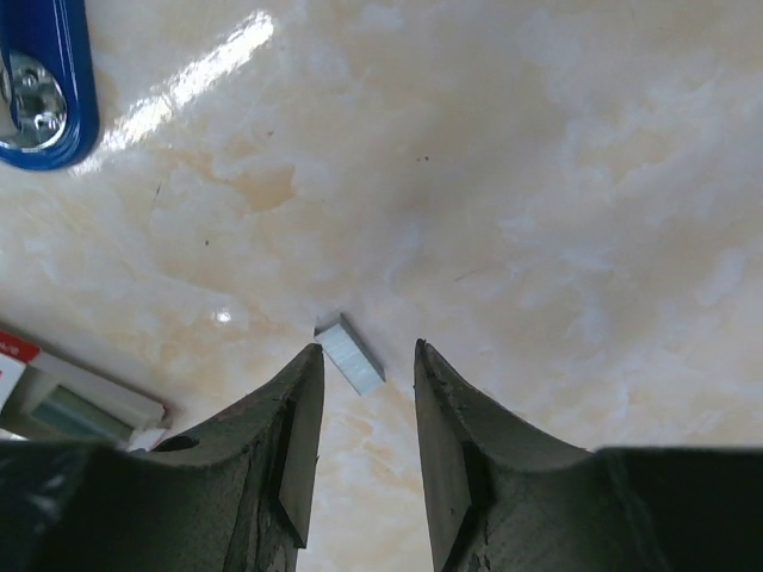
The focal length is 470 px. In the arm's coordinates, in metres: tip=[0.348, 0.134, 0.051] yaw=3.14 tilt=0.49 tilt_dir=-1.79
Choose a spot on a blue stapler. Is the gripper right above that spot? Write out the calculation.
Blue stapler: at (49, 131)
Spot straight below the gripper: (360, 304)
Offset right in the picture ≈ -0.095 m
Offset up in the picture ≈ 0.065 m
Picture right, in the arm's axes = (cos(yaw), sin(yaw)) = (cos(3.14), sin(3.14)) = (-1.000, 0.002)
Picture up, in the arm's axes = (-sin(yaw), cos(yaw)) = (-0.002, -1.000)
Move = offset right × picture right + offset up × picture up = -0.095 × (-1.000, 0.002) + 0.065 × (-0.002, -1.000) = (0.095, -0.065) m
Goal = tip + move = (0.348, 0.134) + (0.095, -0.065) = (0.443, 0.069) m
Length of the move = √(0.095² + (-0.065)²) = 0.115 m
Lined up (within 0.02 m)? 0.115 ≥ 0.02, so no
